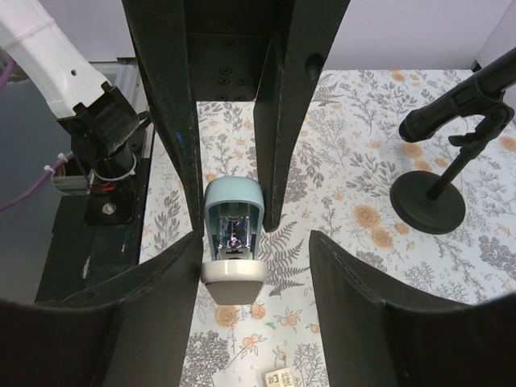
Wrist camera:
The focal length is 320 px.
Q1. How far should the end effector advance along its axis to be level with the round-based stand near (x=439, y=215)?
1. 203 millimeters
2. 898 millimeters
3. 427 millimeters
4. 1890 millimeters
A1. 1.

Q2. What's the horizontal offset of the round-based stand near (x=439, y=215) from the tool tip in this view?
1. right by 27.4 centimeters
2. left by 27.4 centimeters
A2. 1.

